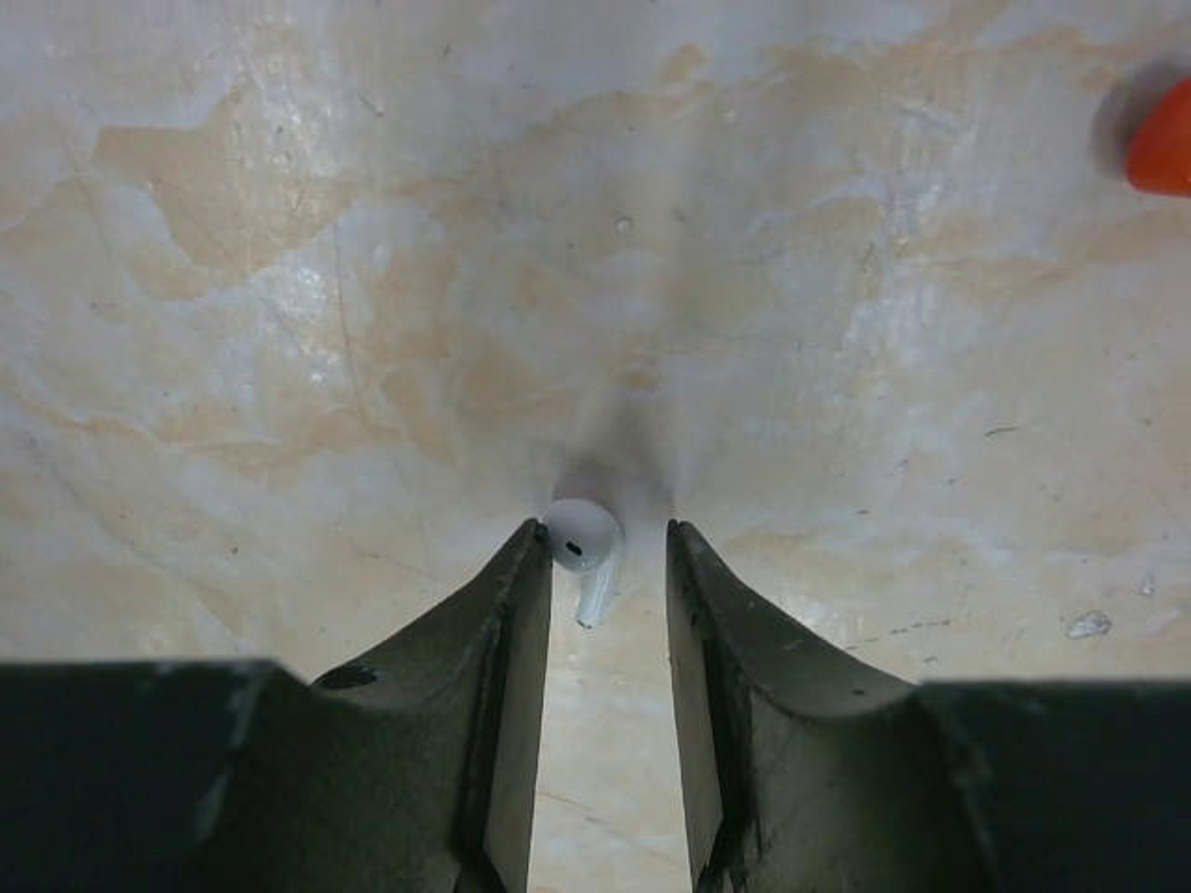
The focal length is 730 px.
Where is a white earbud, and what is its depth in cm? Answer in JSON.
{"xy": [585, 531], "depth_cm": 15.0}
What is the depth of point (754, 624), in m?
0.093
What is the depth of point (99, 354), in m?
0.141
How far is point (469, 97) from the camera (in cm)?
11.5
